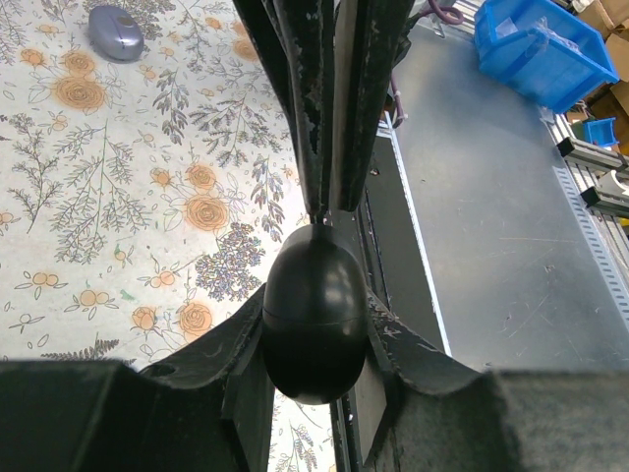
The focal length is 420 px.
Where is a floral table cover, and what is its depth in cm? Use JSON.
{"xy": [50, 197], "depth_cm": 34.8}
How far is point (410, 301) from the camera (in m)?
0.449
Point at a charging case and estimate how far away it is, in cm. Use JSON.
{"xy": [314, 320], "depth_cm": 8.9}
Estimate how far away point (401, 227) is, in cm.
49.8
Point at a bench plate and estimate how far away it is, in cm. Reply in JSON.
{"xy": [512, 236], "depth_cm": 58.4}
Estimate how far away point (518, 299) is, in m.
0.526
